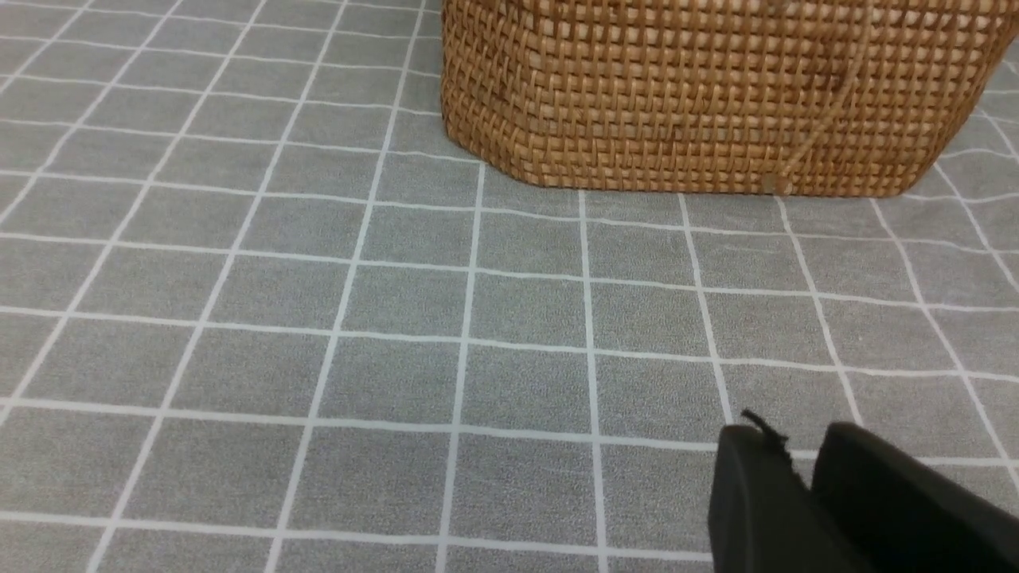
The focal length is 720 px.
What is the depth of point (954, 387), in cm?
27.2
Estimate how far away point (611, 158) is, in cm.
32.4
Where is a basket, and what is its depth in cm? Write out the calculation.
Pixel: (717, 87)
Opposite edges: (441, 98), (978, 98)
Apparent size = 978 - 441 = 537 px
Physical size ~ 24.2 cm
Depth = focal length * physical size / apparent size = 720 * 24.2 / 537 = 32.4 cm
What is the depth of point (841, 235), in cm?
32.8
